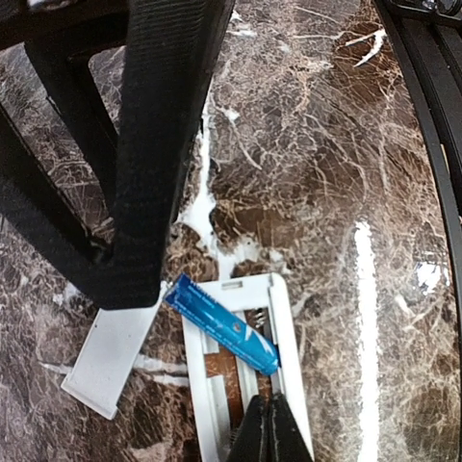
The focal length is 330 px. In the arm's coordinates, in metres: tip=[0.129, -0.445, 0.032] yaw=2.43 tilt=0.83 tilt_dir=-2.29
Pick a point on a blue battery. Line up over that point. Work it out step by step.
Blue battery: pixel (202, 310)
Where the gripper would land: (268, 400)
Offset right in the picture: about -0.020 m
Offset up in the picture: about 0.030 m
Picture right, in the arm's axes = (cos(yaw), sin(yaw)) = (cos(2.43), sin(2.43)) = (-0.757, 0.653)
Picture up, in the arm's axes = (-sin(yaw), cos(yaw)) = (-0.653, -0.757)
Move = offset right * picture right + offset up * picture up = -0.020 * (-0.757, 0.653) + 0.030 * (-0.653, -0.757) = (-0.004, -0.036) m
New position = tip + move = (0.129, -0.445) + (-0.004, -0.036) = (0.125, -0.481) m
Distance to move = sqrt((-0.004)^2 + (-0.036)^2) = 0.036 m
Already lined up (within 0.02 m)? 0.036 >= 0.02, so no
